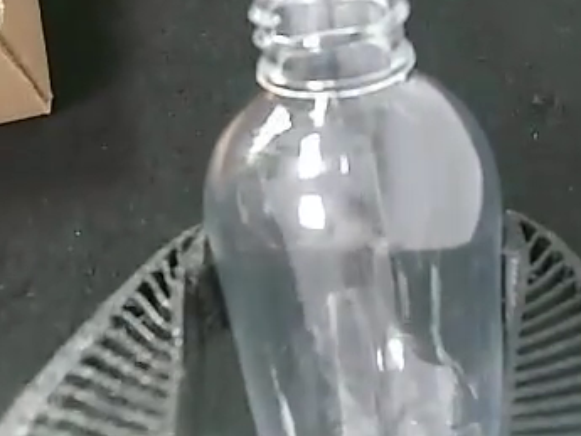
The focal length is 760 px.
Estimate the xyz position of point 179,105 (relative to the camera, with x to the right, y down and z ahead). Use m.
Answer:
(-0.037, -0.038, 0.258)

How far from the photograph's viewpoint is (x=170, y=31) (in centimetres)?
26.7

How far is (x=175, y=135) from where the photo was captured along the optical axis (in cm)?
25.5

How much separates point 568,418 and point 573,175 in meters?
0.168

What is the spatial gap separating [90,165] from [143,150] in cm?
1.8

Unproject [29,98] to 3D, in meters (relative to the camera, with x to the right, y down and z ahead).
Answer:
(-0.082, -0.038, 0.249)

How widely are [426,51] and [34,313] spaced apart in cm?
15.1

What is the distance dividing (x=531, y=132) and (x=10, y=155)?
0.560ft

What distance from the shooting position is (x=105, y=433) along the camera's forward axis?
0.095 metres

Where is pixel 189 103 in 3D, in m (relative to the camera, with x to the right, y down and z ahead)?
(-0.034, -0.038, 0.258)

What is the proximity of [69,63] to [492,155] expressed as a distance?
0.147 meters

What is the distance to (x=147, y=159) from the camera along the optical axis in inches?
9.96

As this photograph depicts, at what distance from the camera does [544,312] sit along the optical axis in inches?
4.11

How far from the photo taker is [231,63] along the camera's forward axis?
261mm

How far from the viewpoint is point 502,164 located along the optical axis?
244 millimetres

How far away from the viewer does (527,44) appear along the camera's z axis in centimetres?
25.5

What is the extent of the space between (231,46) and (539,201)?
4.57 inches

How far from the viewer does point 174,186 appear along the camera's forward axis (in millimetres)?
250
